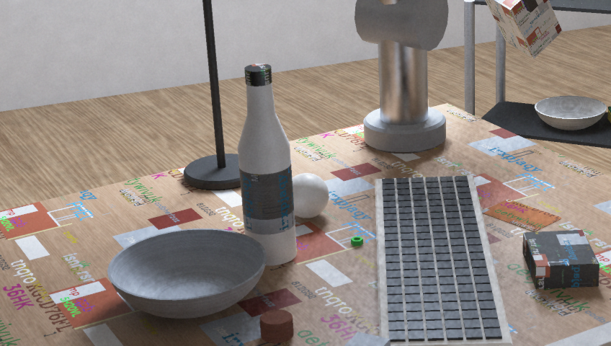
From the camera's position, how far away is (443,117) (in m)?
1.71

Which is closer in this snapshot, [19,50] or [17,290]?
[17,290]

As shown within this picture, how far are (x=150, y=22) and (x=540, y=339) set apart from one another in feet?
11.17

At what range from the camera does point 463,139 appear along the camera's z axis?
67.58 inches

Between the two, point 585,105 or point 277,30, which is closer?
point 585,105

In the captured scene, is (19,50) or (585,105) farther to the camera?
(19,50)

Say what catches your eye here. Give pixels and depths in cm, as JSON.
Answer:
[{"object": "cylinder", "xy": [277, 326], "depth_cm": 119.8}, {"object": "box", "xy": [560, 259], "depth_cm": 128.4}]

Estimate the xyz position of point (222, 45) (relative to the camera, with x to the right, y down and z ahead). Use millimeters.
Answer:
(-319, -490, 4521)

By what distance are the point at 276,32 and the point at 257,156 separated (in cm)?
328.8

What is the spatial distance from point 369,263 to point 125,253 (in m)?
0.28

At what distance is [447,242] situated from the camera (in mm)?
1364

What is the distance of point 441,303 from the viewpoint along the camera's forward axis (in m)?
1.24

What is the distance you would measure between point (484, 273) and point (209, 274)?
0.31m

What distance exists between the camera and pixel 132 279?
4.318 ft

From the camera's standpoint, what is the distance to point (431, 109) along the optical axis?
1739 mm

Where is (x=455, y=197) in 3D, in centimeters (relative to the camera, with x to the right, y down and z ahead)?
(18.8, 3.1, 148.1)

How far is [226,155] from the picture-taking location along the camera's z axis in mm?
1672

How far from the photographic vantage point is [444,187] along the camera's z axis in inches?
59.68
